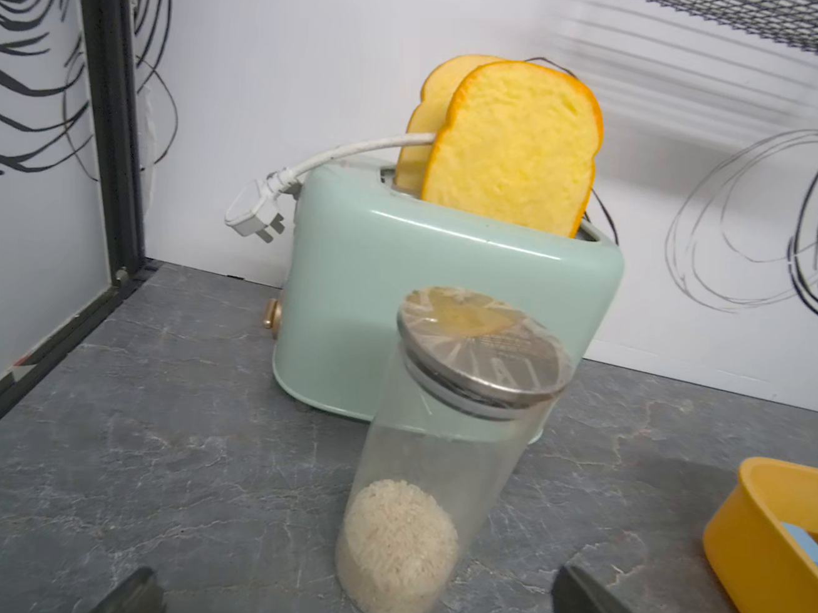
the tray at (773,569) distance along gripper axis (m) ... 0.099
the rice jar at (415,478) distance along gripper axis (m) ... 0.064
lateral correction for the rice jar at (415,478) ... right
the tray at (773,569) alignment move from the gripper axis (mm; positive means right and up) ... +245, -137
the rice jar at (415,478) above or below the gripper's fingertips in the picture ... above
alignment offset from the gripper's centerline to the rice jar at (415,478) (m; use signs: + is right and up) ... +0.024, -0.036
